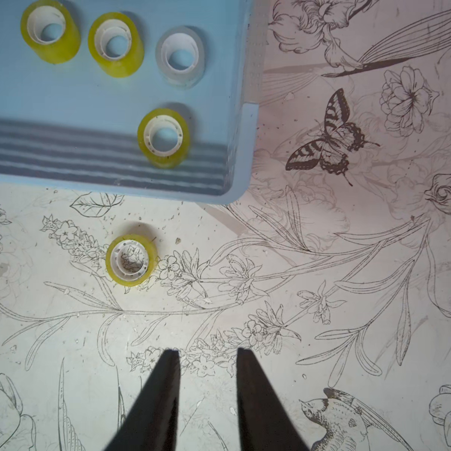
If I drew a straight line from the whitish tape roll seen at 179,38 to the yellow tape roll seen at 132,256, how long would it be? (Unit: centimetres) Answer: ~20.1 cm.
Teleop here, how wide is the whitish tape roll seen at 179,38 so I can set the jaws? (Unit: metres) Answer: ~0.046 m.
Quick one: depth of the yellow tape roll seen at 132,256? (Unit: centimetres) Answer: ~25.3 cm.
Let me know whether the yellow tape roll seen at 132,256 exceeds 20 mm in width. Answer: Yes.
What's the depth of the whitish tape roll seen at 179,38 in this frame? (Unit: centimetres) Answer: ~24.1 cm.
